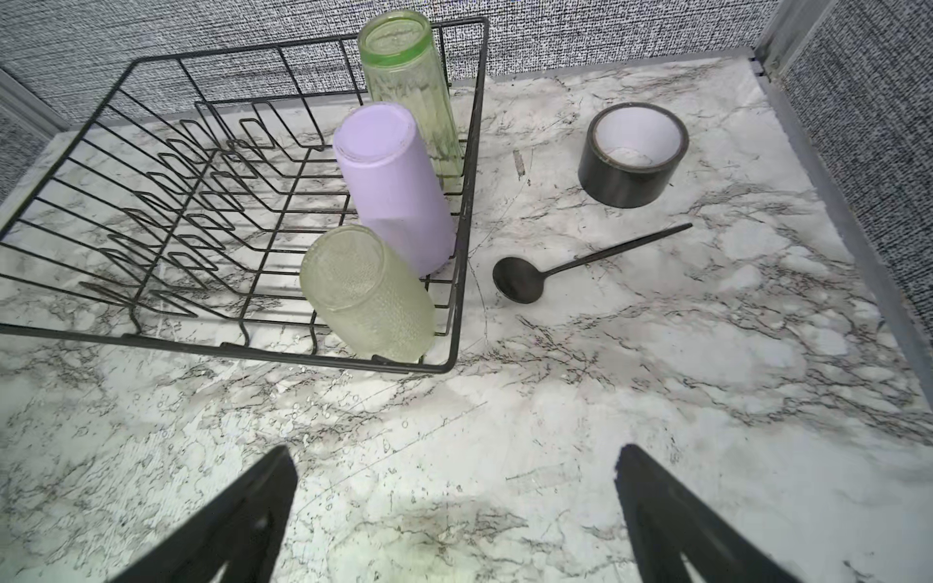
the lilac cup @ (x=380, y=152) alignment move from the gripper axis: 0.051 m to the left and 0.063 m up
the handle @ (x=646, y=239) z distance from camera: 0.326 m
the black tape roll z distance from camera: 0.315 m
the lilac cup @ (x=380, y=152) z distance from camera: 0.218 m
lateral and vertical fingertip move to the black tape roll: 0.161 m to the right and 0.033 m up
